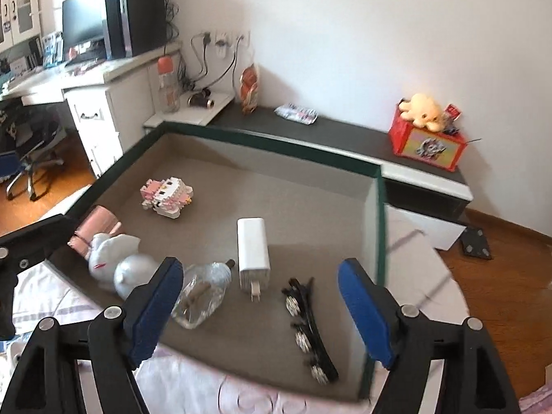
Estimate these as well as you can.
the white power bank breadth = 1 inch.
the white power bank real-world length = 3 inches.
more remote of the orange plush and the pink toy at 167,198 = The orange plush.
